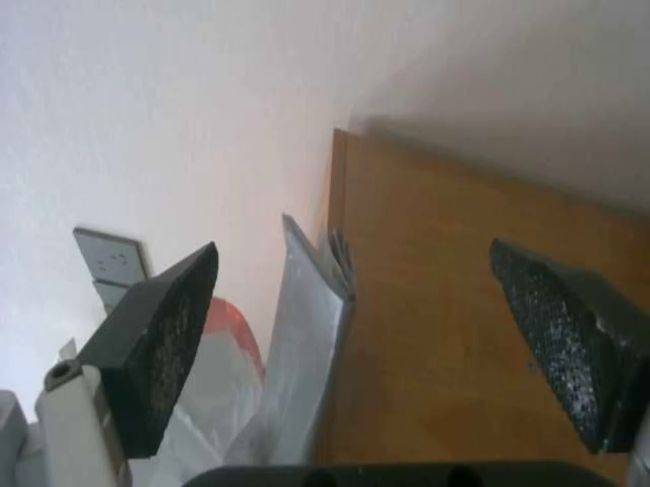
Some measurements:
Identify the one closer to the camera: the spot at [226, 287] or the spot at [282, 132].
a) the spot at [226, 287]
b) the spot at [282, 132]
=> b
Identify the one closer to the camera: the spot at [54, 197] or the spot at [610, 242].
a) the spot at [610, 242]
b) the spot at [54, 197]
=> a
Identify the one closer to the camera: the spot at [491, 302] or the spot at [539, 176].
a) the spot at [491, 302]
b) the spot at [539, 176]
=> a
